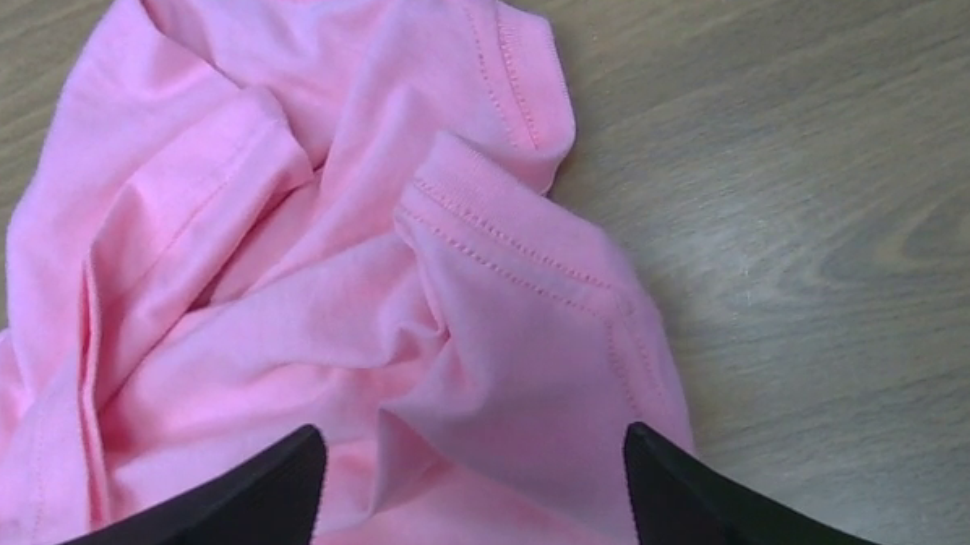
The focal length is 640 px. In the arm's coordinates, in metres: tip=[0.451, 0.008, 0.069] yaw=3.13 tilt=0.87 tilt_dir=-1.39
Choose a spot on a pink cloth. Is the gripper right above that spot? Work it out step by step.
Pink cloth: at (284, 223)
Spot straight below the gripper: (490, 428)
Error right in the picture ≈ -0.067 m
Error up in the picture ≈ 0.059 m
Picture right, in the arm's axes = (cos(yaw), sin(yaw)) = (cos(3.13), sin(3.13)) = (-1.000, 0.012)
Picture up, in the arm's axes = (-sin(yaw), cos(yaw)) = (-0.012, -1.000)
Move = error right * picture right + error up * picture up = -0.067 * (-1.000, 0.012) + 0.059 * (-0.012, -1.000) = (0.066, -0.060) m
Goal = tip + move = (0.451, 0.008) + (0.066, -0.060) = (0.517, -0.052) m
Length of the move = sqrt(0.066^2 + (-0.060)^2) = 0.089 m
Lined up (within 0.02 m)? 0.089 >= 0.02, so no
